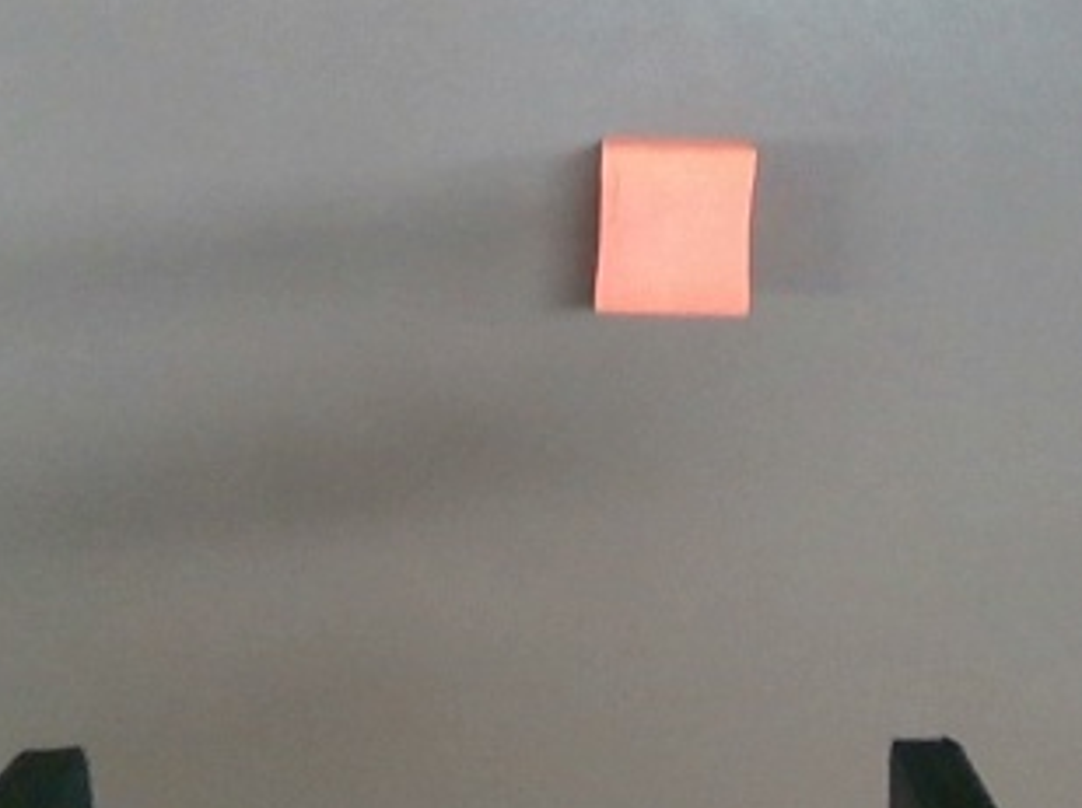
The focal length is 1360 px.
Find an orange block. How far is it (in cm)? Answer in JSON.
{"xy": [670, 197], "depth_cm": 51.9}
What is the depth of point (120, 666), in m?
0.620
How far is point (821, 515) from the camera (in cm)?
59.6
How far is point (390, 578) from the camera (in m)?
0.608
